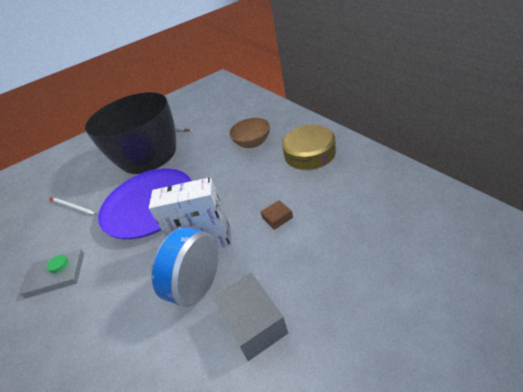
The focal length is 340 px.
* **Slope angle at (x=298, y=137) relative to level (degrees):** 0
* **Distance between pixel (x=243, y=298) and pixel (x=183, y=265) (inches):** 2.8
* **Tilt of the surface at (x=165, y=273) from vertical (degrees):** 46
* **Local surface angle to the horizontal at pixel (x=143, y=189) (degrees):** 0
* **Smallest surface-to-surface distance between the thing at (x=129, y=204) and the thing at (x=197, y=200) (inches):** 0.9
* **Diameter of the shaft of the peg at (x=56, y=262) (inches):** 1.0
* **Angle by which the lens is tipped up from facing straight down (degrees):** 48
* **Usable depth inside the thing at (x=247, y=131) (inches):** 0.9
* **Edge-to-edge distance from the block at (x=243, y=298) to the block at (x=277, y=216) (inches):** 3.6
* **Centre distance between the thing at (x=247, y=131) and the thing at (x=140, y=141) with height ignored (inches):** 8.1
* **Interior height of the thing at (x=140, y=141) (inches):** 3.6
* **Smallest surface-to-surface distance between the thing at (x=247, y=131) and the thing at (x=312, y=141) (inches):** 1.7
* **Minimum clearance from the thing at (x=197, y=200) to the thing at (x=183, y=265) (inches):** 0.3
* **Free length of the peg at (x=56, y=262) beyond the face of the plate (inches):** 0.3
